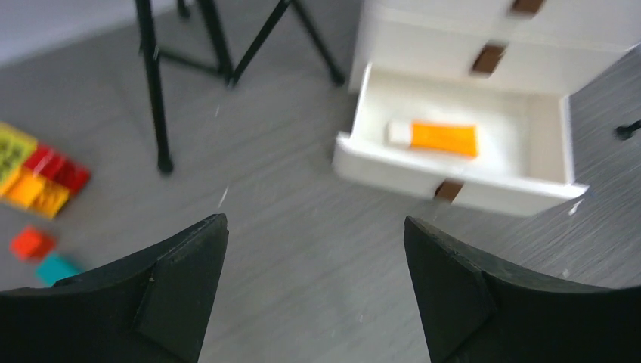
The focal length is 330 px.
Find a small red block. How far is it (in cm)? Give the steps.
Position in the image: (32, 246)
Edge pixels: (20, 232), (44, 256)
Apparent size = √((44 − 20)² + (256 − 232)²) = 34 px
True size ≈ 3.5 cm
Distance = focal length × true size / apparent size = 330 × 3.5 / 34 = 34.0 cm
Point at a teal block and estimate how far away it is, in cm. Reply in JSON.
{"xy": [54, 270], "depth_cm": 33.8}
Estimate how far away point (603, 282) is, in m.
0.382
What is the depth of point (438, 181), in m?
0.362
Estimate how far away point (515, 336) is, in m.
0.065
